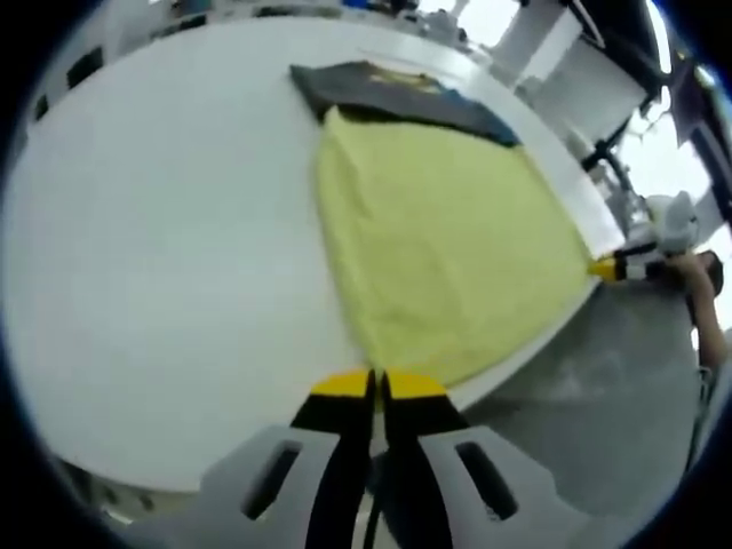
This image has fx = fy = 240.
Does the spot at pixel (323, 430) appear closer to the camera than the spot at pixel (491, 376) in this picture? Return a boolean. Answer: true
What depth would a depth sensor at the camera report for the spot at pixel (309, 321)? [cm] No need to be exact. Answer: around 12 centimeters
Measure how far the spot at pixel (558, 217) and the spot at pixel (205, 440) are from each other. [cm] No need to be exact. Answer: around 44 centimeters
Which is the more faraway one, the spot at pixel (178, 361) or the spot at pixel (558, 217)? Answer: the spot at pixel (558, 217)
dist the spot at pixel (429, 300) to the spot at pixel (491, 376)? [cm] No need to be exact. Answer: around 7 centimeters
